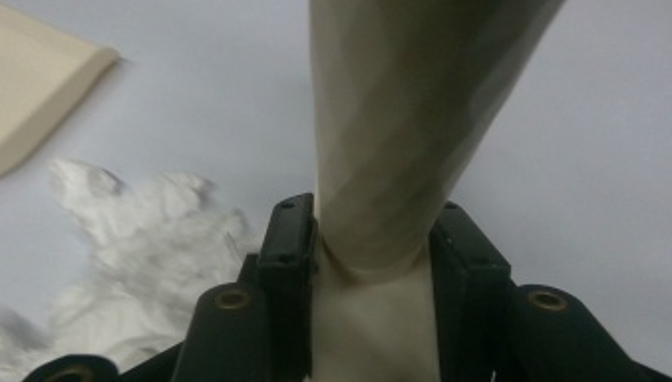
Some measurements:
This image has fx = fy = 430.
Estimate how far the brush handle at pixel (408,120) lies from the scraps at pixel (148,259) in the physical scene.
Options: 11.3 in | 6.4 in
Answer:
6.4 in
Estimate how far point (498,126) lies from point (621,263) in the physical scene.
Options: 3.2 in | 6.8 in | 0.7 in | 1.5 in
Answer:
3.2 in
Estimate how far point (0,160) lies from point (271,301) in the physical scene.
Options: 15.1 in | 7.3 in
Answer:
7.3 in
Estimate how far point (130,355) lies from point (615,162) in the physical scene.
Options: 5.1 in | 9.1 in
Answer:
9.1 in
